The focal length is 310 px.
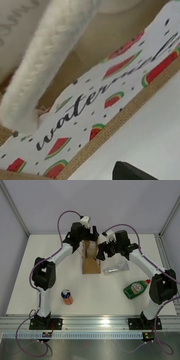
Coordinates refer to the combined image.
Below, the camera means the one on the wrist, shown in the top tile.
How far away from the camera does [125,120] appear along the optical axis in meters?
0.313

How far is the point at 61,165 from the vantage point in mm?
293

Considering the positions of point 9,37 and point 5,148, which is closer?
point 5,148

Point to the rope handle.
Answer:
[50, 46]

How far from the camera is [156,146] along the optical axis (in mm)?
312

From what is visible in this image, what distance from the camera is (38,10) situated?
11.00 inches

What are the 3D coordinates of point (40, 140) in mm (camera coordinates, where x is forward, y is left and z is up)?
(212, 34, -35)

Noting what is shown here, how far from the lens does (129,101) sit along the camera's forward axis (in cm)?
31.2

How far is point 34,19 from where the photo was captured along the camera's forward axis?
11.14 inches

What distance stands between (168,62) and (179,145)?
0.082 metres

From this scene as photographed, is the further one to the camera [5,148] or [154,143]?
[154,143]

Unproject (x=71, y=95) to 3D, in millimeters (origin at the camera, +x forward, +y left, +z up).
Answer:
(189, 11, -3)

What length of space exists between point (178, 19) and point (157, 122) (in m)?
0.129

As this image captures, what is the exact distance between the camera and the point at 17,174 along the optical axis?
0.222 meters

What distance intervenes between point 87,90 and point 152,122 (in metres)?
0.135

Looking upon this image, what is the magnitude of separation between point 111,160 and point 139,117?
1.99 inches

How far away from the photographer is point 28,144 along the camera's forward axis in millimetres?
203
